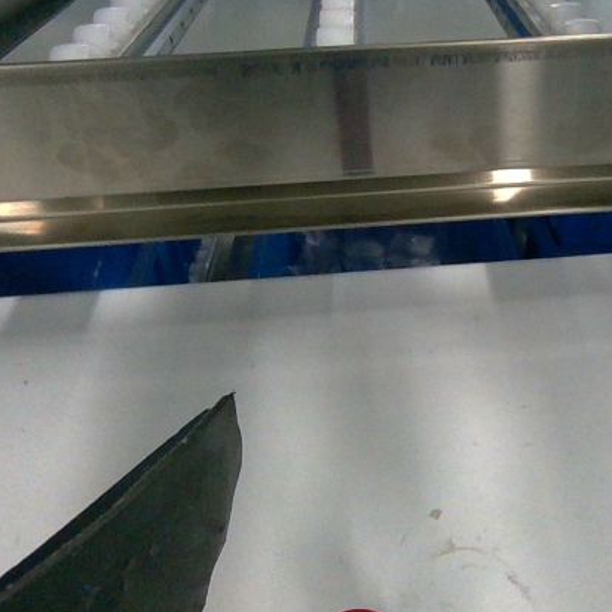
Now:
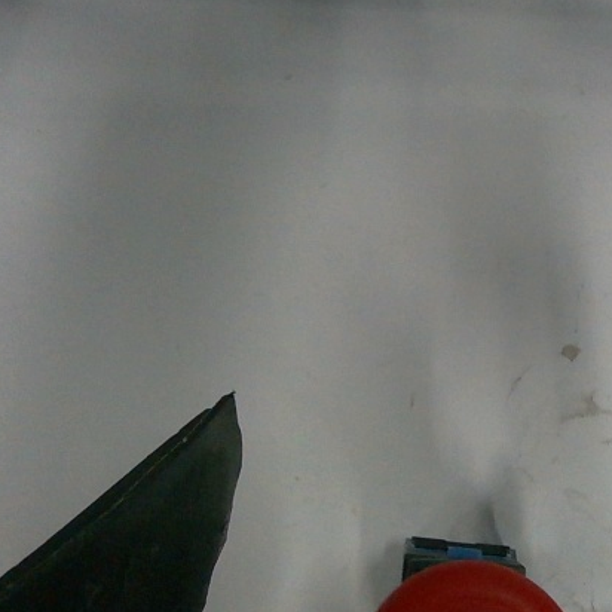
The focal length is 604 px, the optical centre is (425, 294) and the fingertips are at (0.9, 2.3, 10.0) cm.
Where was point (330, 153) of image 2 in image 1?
[280, 411]
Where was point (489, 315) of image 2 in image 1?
[384, 496]
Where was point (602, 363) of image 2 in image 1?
[455, 518]
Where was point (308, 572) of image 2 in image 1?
out of view
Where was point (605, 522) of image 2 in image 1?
out of view
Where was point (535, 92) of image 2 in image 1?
[403, 355]
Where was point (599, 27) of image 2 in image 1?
[438, 309]
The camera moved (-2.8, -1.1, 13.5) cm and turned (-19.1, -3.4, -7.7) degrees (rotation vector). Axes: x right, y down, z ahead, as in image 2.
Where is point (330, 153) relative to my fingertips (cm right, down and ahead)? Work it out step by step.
Match in image 1: (280, 411)
Lens distortion: small
Corrected for the turn = (280, 411) rotated by (19.1, 3.4, 7.7) degrees = (317, 190)
Shift in y = 190 - 153 = 37 px
Pixels from centre = 190 - 294 = -104 px
Depth = (focal length * move down - pixels from centre * move ahead) / shift = (604 * (-1.1) - (-104) * 13.5) / 37 = (-664.4 - (-1404)) / 37 = 739.6 / 37 = 20.0 cm
Right of the camera = (x - centre x) * depth / focal length = (330 - 425) * 20.0 / 604 = -3.1 cm
Down from the camera = (y - centre y) * depth / focal length = (153 - 294) * 20.0 / 604 = -4.7 cm
From the fingertips = (right, down, depth) - fingertips = (-3.1, -4.7, 20.0) - (0.9, 2.3, 10.0) = (-4.0, -7.0, 10.0) cm
If I closed now, would that point be between the fingertips? no
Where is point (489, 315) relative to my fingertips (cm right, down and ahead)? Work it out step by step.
Match in image 1: (384, 496)
Lens distortion: small
Corrected for the turn = (384, 496) rotated by (19.1, 3.4, 7.7) degrees = (409, 283)
Shift in x = 409 - 489 = -80 px
Pixels from centre = 409 - 425 = -16 px
Depth = (focal length * move right - pixels from centre * move ahead) / shift = (604 * (-2.8) - (-16) * 13.5) / (-80) = (-1691.2 - (-216)) / (-80) = -1475.2 / (-80) = 18.4 cm
Right of the camera = (x - centre x) * depth / focal length = (489 - 425) * 18.4 / 604 = 1.9 cm
Down from the camera = (y - centre y) * depth / focal length = (315 - 294) * 18.4 / 604 = 0.6 cm
From the fingertips = (right, down, depth) - fingertips = (1.9, 0.6, 18.4) - (0.9, 2.3, 10.0) = (1.0, -1.7, 8.4) cm
If I closed now, would that point be between the fingertips? no
